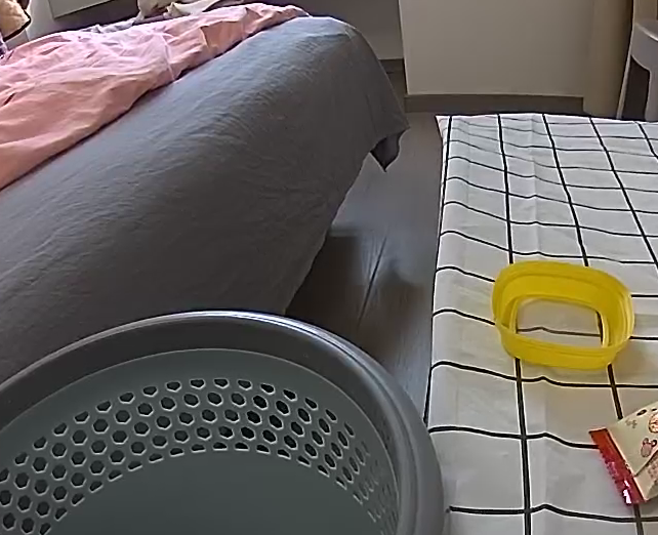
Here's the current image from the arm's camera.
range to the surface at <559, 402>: 0.264 m.
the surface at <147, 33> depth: 1.014 m.
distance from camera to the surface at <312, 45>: 0.989 m.
